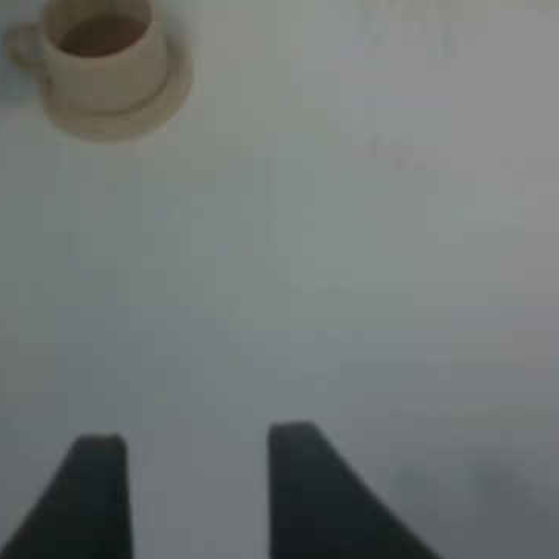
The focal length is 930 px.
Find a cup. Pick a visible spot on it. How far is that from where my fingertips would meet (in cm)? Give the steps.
Where the fingertips would meet: pixel (187, 476), depth ~ 12.0 cm
Cup: pixel (115, 84), depth ~ 36.6 cm
Forward = object depth - fingertip depth = 36.6 - 12.0 = 24.6 cm
Right of the fingertips ~ -1.9 cm
Down from the fingertips ~ -9.1 cm
Total distance = sqrt(forward**2 + right**2 + down**2) = sqrt(24.6**2 + (-1.9)**2 + (-9.1)**2) = 26.3 cm
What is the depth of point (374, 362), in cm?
31.7
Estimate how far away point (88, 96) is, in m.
0.37
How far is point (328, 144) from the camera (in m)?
0.37
